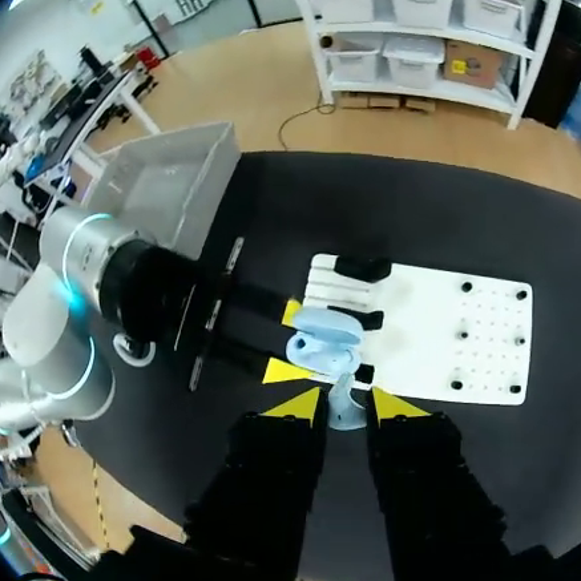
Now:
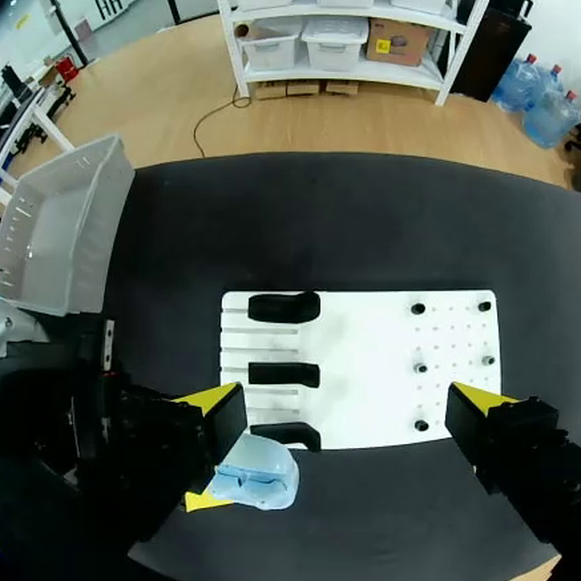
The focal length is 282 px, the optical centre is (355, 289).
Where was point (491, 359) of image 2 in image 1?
[522, 340]
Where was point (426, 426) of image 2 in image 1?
[460, 386]
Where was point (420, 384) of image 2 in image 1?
[461, 350]
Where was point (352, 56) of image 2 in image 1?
[430, 74]
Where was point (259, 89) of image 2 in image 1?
[343, 98]
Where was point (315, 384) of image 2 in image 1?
[378, 327]
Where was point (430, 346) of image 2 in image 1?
[473, 319]
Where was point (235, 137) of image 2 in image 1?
[319, 140]
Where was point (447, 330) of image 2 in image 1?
[488, 309]
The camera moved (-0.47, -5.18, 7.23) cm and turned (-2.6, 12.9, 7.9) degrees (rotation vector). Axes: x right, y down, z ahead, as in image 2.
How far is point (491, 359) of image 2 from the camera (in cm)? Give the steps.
In image 1: (522, 340)
Lens distortion: too large to triangulate
Depth ≈ 27.1 cm
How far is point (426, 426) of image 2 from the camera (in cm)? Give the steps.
In image 1: (460, 386)
Lens distortion: too large to triangulate
Depth ≈ 24.9 cm
